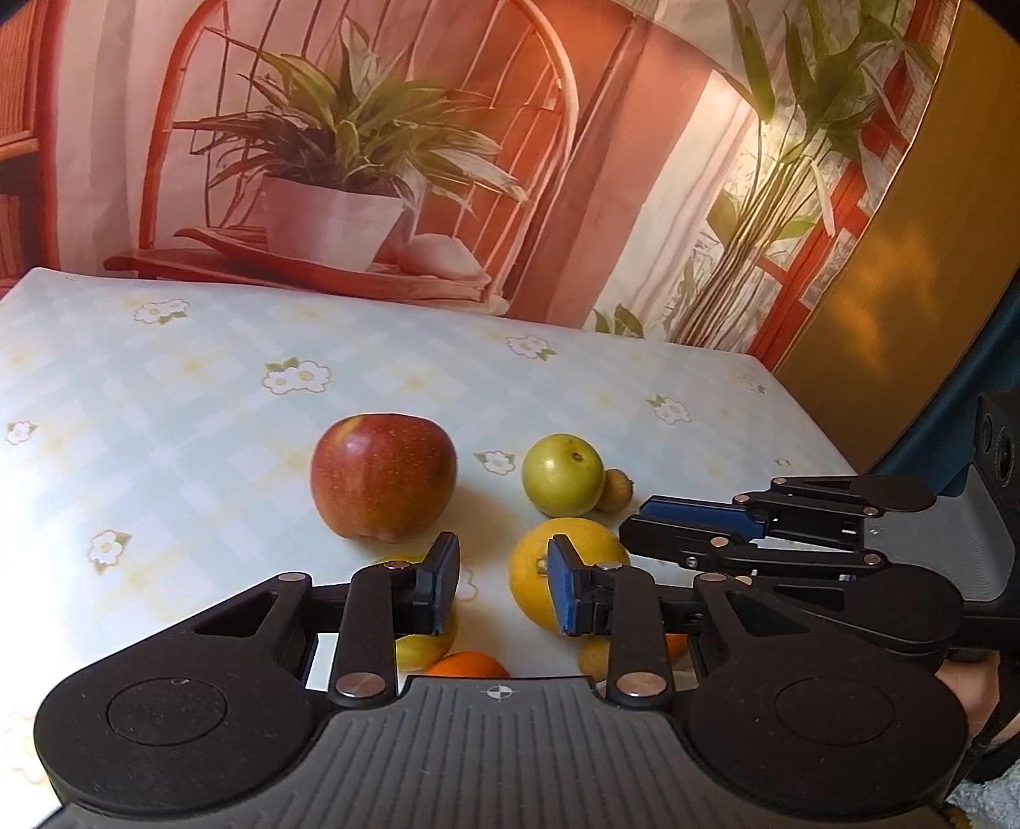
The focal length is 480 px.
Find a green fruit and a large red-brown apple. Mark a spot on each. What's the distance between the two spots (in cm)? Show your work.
Green fruit: at (561, 470), depth ≈ 25.3 cm
Large red-brown apple: at (384, 473), depth ≈ 19.4 cm
Offset in the image plane ≈ 8.1 cm
Depth offset = 25.3 − 19.4 = 5.9 cm
Distance = √(offset in the image plane² + depth offset²) = √(8.1² + 5.9²) = 10.0 cm
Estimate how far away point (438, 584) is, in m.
0.113
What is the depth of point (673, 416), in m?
0.405
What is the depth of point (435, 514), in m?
0.214
